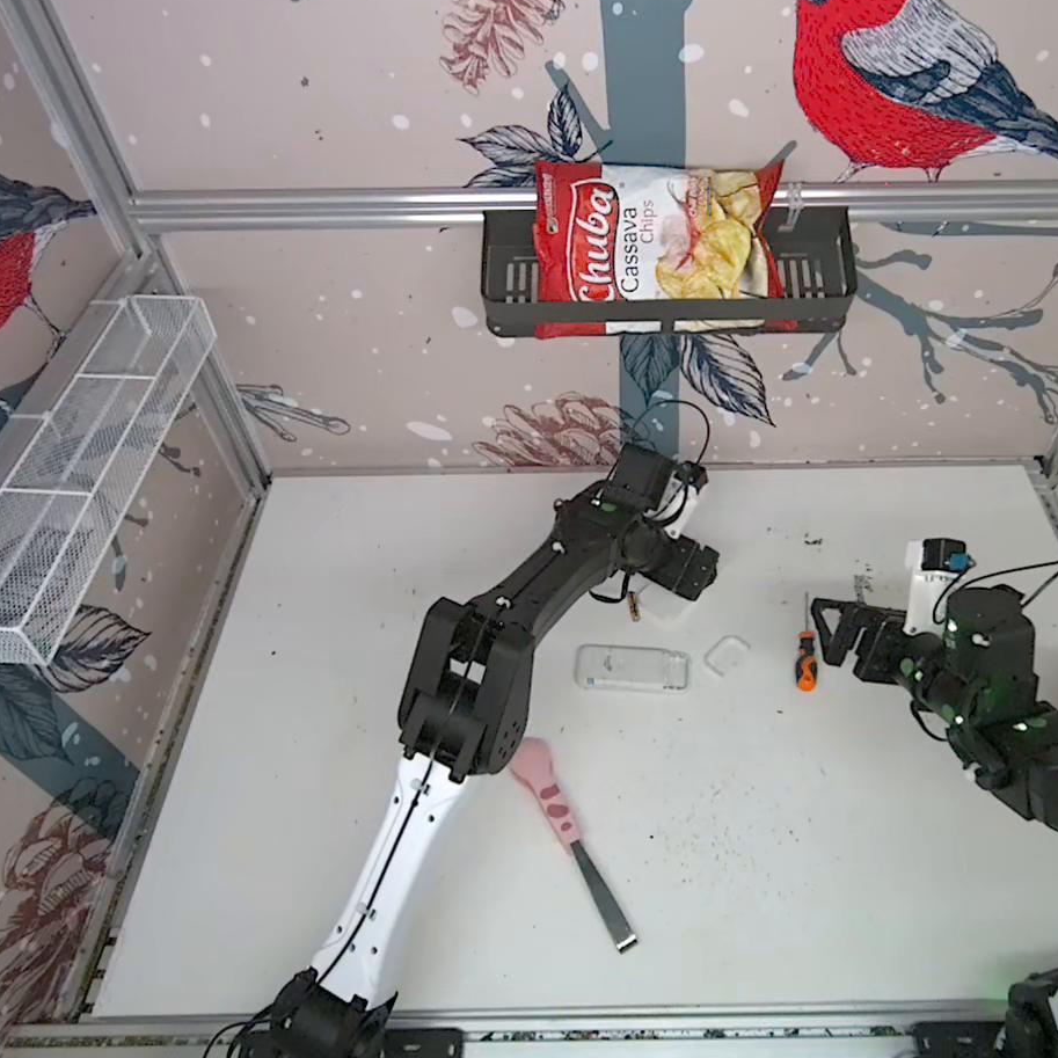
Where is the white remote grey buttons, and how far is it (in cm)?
(599, 668), 100.6 cm
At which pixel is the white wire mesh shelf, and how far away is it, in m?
(61, 473), 0.803 m
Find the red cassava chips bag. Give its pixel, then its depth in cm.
(618, 247), 88.7 cm
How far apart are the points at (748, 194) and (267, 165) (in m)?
0.53
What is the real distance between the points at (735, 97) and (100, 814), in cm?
103.5
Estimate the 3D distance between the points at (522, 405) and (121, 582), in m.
0.55
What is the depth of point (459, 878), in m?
0.86
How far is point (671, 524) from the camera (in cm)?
96.7
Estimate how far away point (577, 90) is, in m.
0.89
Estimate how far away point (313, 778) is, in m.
0.94
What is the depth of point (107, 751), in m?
0.93
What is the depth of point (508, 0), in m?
0.83
